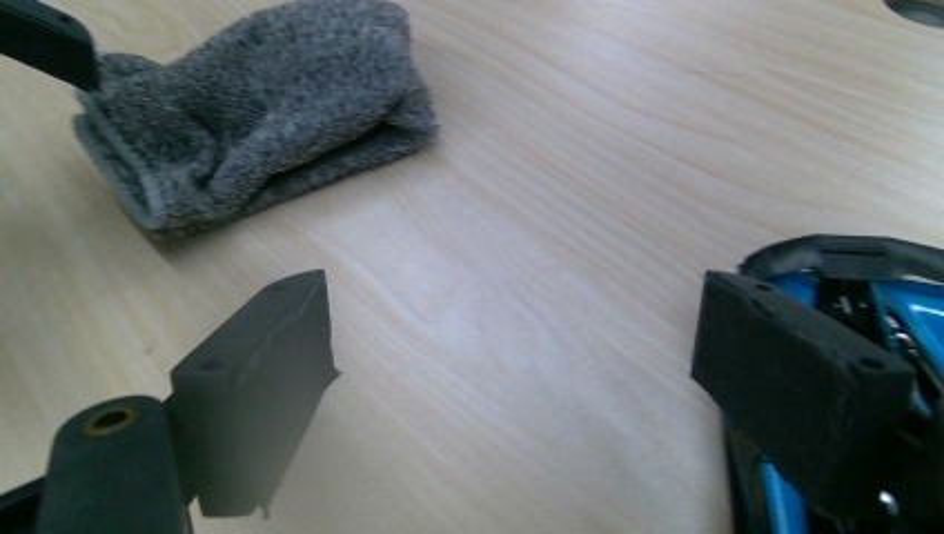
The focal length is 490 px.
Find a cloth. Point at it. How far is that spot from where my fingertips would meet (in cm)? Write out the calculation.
Where the fingertips would meet: at (509, 294), depth ~ 11.2 cm
Cloth: at (290, 105), depth ~ 19.8 cm
Ahead = object depth - fingertip depth = 19.8 - 11.2 = 8.6 cm
Right of the fingertips ~ -8.3 cm
Down from the fingertips ~ -7.2 cm
Straight-line distance = sqrt(ahead**2 + right**2 + down**2) = sqrt(8.6**2 + (-8.3)**2 + (-7.2)**2) = 14.0 cm
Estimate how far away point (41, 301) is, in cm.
20.9
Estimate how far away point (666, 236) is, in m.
0.187
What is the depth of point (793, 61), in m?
0.224
